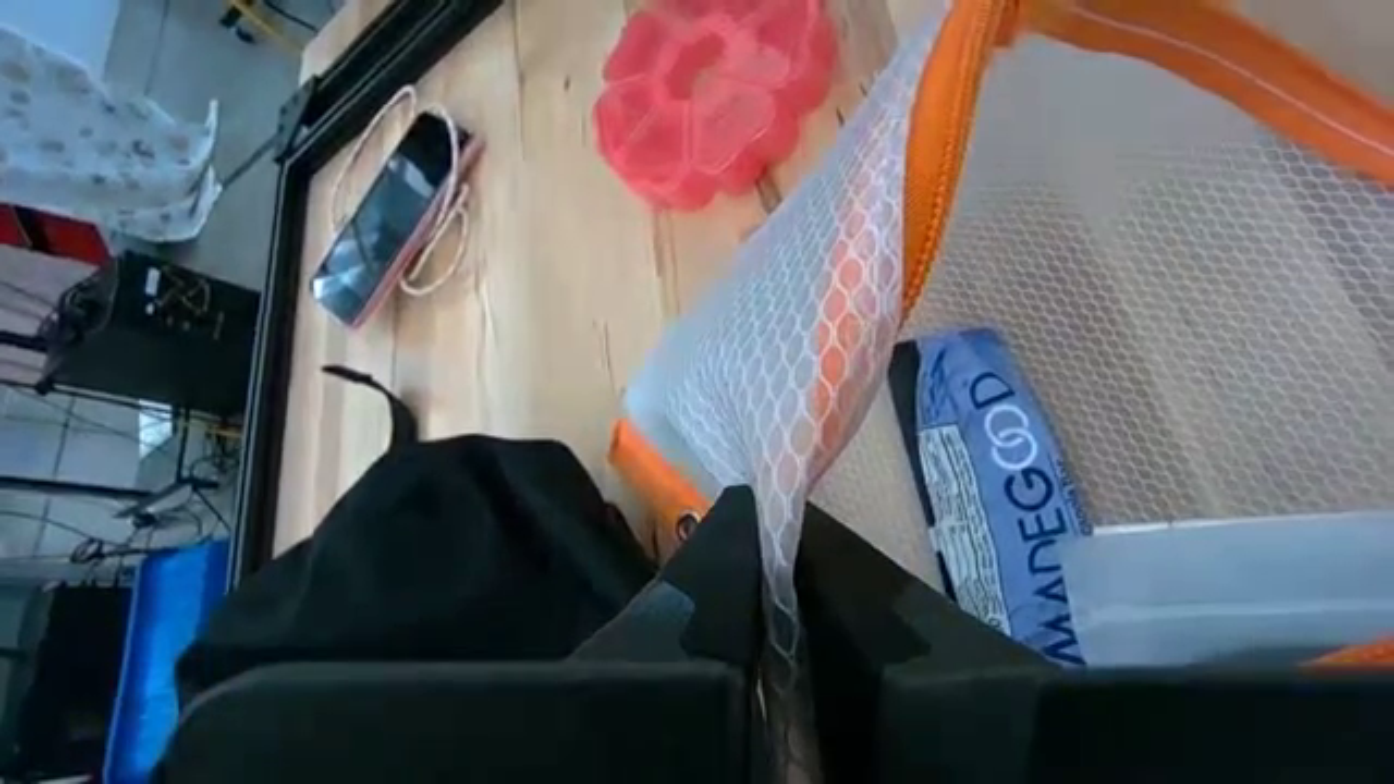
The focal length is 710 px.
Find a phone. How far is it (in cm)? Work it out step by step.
Position in the image: (380, 240)
Edges: (332, 312), (450, 135)
Span in pixels = sqrt((450 - 332)^2 + (312 - 135)^2) = 213 px
Actual span ≈ 14.1 cm
Distance = focal length * actual span / span in pixels = 710 * 14.1 / 213 = 47.0 cm
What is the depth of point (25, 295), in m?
2.610
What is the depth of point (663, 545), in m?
0.295
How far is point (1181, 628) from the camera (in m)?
0.180
